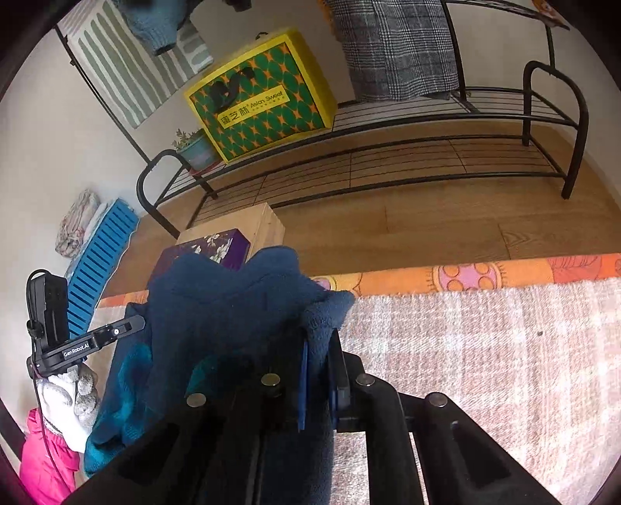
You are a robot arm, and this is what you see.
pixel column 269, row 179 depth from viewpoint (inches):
35.0
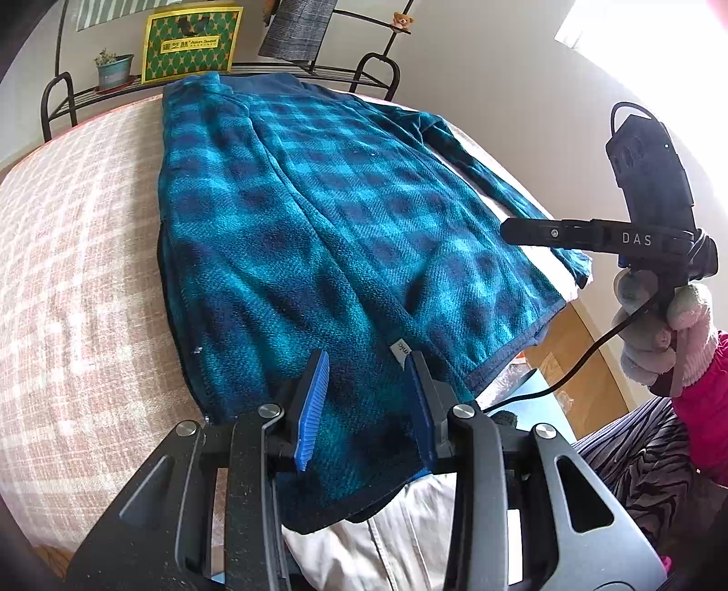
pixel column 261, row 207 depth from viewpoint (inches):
7.6
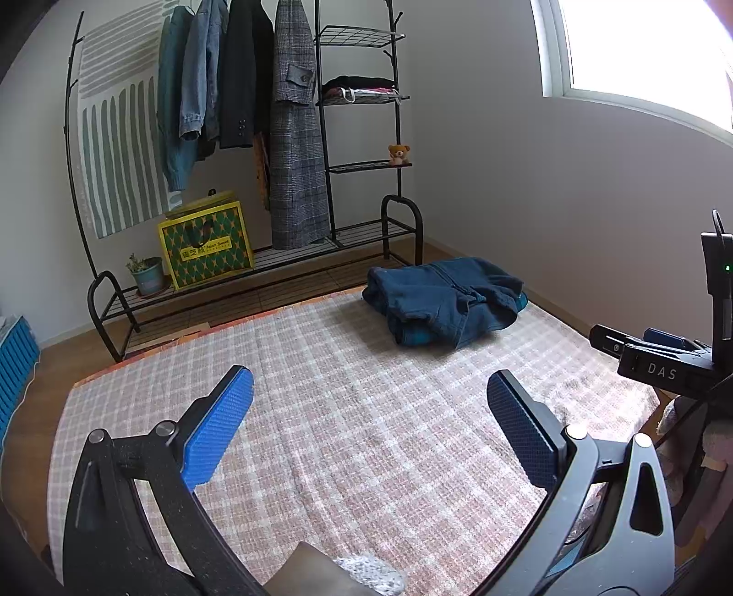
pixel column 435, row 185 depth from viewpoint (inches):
59.7
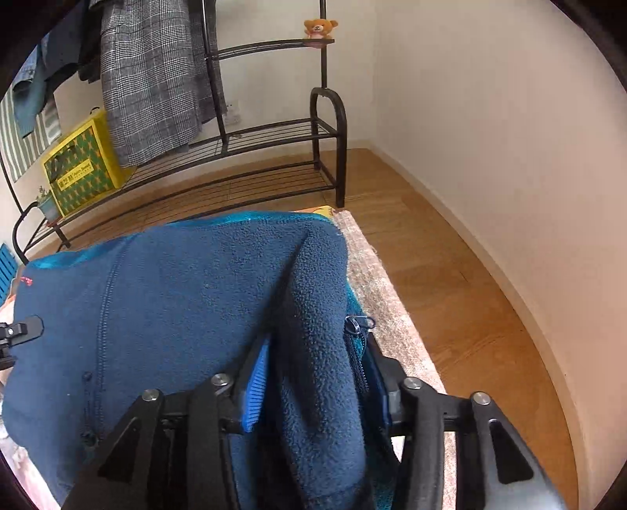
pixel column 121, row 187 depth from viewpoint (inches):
21.6
